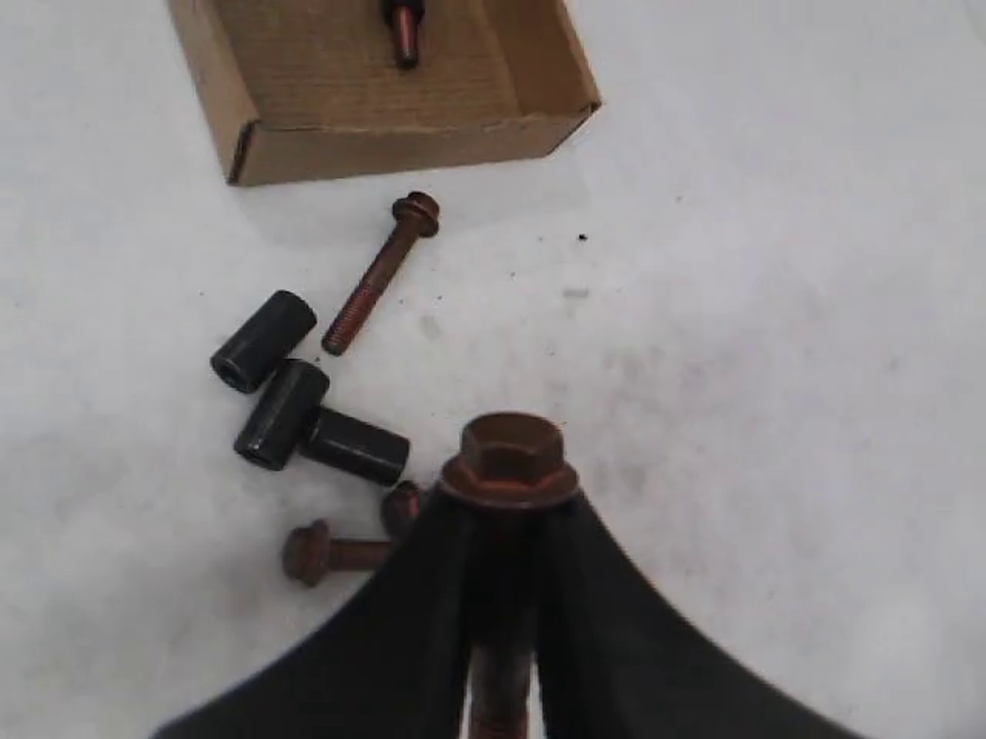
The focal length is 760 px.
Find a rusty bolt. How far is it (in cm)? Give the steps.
Position in the image: (509, 465)
Opposite edges: (450, 461), (564, 461)
Size in the image = 564 − 450 = 114 px
Actual size ≈ 1.7 cm
Depth = focal length × actual size / size in the image = 760 × 1.7 / 114 = 11.3 cm
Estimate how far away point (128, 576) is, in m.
0.22
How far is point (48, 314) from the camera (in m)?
0.23
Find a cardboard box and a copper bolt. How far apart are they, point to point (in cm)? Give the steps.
Cardboard box: at (305, 99), depth ≈ 28.6 cm
Copper bolt: at (416, 211), depth ≈ 28.2 cm
Difference across the image ≈ 6.0 cm
Depth difference = 28.6 − 28.2 = 0.4 cm
Distance = √(difference across the image² + depth difference²) = √(6.0² + 0.4²) = 6.0 cm
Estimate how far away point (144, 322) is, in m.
0.24
